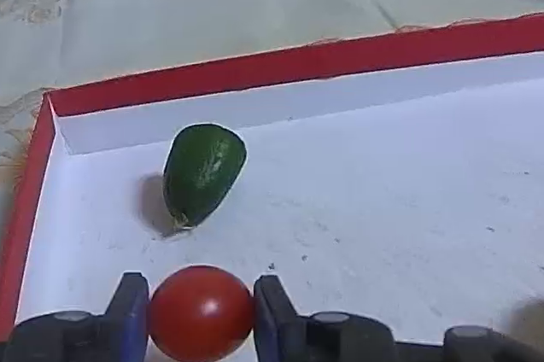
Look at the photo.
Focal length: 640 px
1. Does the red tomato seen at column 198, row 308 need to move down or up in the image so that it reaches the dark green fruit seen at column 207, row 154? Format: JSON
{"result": "up"}
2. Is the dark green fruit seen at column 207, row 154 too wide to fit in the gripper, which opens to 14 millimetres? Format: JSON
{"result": true}
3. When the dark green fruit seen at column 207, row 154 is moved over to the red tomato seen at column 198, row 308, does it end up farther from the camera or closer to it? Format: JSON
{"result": "closer"}
